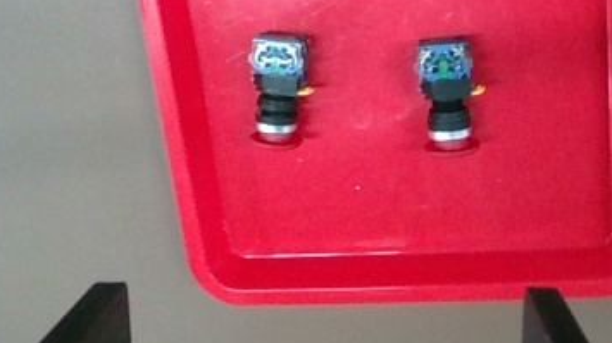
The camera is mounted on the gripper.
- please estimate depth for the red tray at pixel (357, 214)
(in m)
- Seen from the camera, the red tray lies at a depth of 0.497 m.
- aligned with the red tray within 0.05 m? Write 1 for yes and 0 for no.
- 0
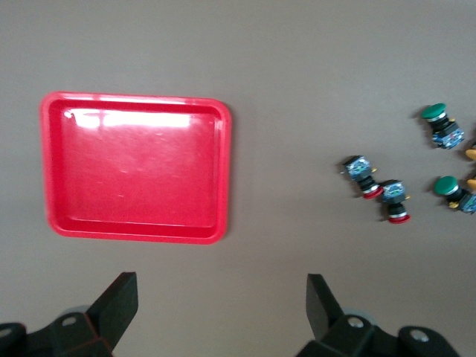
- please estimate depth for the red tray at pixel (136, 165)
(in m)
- Seen from the camera, the red tray lies at a depth of 0.541 m.
